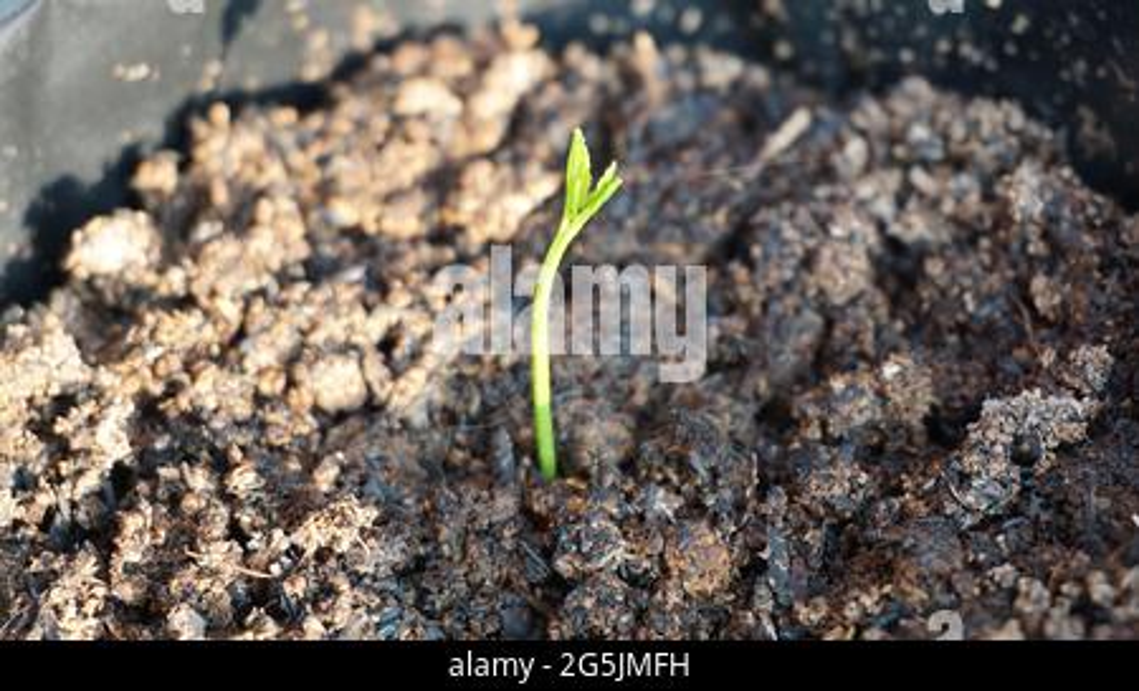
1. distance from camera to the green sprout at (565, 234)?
Approximately 0.311 m.
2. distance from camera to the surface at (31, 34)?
Approximately 0.347 m.
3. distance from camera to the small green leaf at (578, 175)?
Approximately 0.309 m.
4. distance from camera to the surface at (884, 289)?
Approximately 0.367 m.
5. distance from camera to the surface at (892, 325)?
Approximately 0.359 m.
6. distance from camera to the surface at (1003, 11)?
Approximately 0.380 m.
